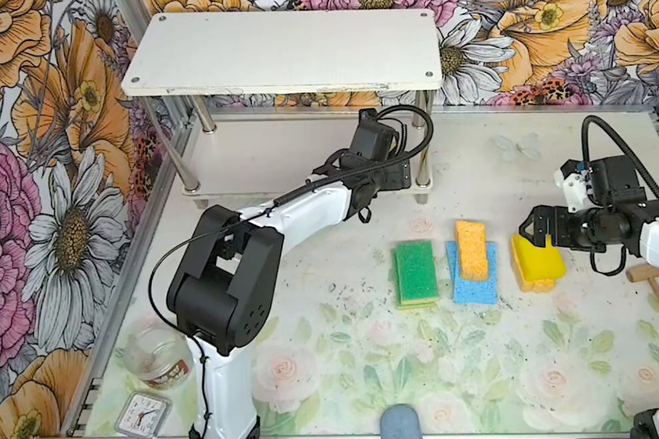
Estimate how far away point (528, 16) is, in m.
1.092
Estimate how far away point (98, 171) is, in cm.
94.6
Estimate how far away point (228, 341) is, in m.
0.518
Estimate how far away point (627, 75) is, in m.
1.222
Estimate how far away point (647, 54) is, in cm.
117.7
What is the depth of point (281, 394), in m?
0.819
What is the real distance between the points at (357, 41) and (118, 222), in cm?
60.3
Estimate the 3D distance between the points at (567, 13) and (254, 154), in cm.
73.1
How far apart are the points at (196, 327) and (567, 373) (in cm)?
61.1
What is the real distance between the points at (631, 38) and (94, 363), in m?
1.257
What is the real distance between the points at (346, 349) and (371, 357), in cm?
4.6
